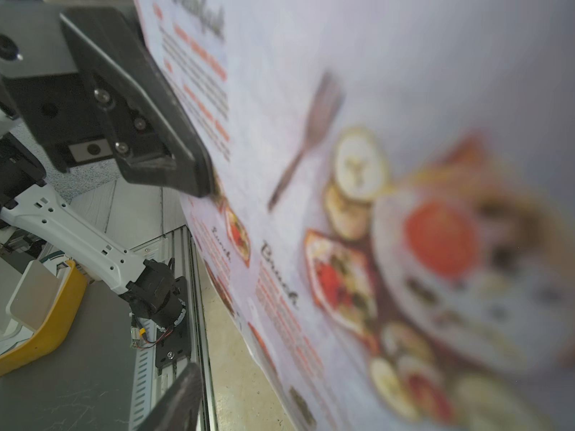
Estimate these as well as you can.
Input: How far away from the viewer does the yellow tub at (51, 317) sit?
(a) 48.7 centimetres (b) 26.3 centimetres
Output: a
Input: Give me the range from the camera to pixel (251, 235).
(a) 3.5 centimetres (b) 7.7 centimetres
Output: b
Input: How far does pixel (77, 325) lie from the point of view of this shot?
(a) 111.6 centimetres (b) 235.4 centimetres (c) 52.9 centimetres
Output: c
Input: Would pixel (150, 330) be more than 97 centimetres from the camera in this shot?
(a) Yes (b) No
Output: b
